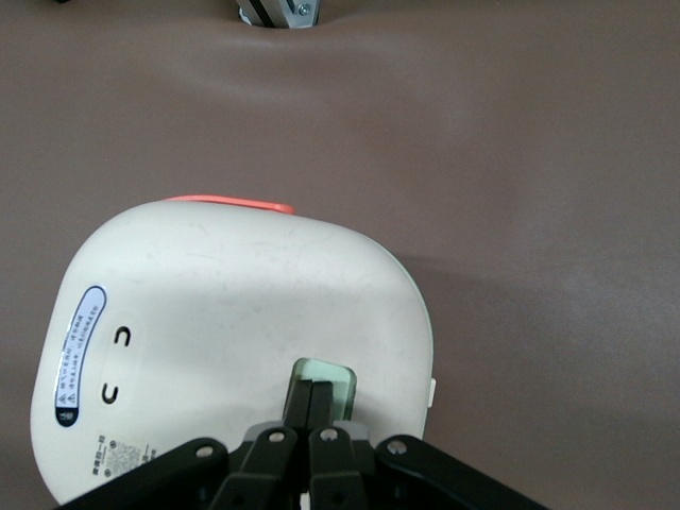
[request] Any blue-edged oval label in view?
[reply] yes
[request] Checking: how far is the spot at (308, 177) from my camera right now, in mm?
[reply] Roughly 367 millimeters.
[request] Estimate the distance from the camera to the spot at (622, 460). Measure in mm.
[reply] I'd estimate 285 millimeters.
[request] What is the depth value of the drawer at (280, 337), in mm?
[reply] I don't see any drawer in this image.
